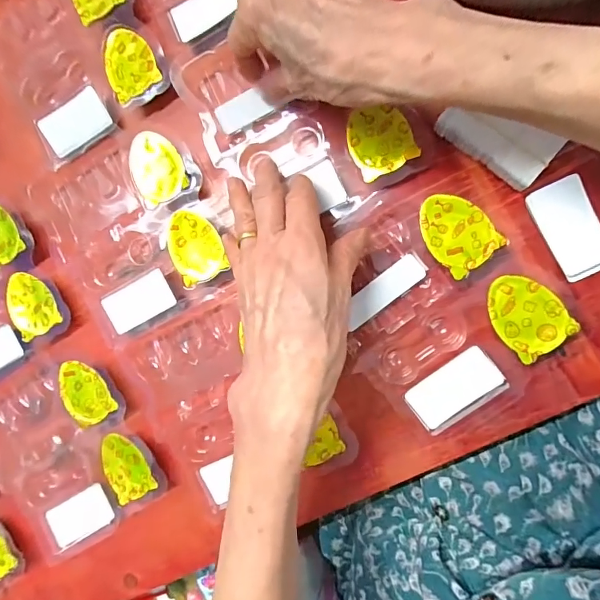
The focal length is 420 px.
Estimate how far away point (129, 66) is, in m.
0.30
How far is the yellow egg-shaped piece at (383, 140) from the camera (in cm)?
27.0
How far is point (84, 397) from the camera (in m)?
0.32
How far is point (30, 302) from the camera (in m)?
0.33
